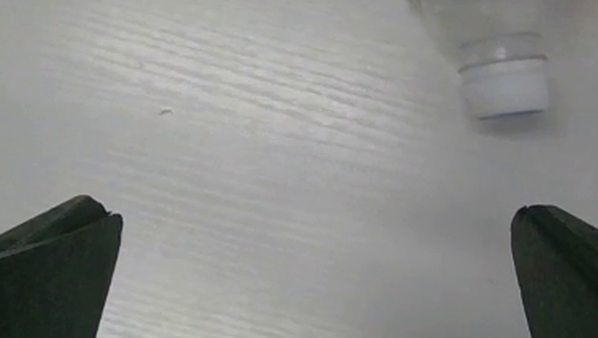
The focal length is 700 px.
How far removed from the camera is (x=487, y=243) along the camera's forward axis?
285 millimetres

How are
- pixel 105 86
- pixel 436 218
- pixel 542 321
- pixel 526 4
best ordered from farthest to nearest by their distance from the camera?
pixel 105 86
pixel 436 218
pixel 526 4
pixel 542 321

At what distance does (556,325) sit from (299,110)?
0.619ft

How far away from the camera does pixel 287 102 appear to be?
0.297 meters

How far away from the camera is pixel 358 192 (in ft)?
0.960

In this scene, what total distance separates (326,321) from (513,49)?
134 millimetres

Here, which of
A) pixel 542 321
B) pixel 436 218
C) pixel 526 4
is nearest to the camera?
pixel 542 321

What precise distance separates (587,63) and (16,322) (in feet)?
0.808

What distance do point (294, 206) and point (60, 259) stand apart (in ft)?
0.591

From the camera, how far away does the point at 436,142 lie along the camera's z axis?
0.288 m

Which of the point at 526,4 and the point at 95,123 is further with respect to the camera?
the point at 95,123

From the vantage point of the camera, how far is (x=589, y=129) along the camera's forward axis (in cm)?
27.9

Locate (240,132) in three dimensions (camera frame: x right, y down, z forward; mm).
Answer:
(-24, -16, 300)

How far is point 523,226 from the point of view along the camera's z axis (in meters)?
0.141

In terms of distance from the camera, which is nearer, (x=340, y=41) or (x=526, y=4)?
(x=526, y=4)

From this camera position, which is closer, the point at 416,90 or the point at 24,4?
the point at 416,90

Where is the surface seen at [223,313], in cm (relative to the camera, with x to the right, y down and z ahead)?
(-3.2, 6.1, 30.1)

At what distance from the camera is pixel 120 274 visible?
1.007 ft

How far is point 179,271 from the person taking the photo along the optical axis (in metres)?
0.303

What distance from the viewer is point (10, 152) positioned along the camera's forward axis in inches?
12.38

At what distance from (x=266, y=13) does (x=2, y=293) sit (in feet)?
0.712

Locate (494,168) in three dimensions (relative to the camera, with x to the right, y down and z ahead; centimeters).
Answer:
(8.1, 0.0, 28.5)

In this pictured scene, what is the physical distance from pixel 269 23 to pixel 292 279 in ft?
0.360
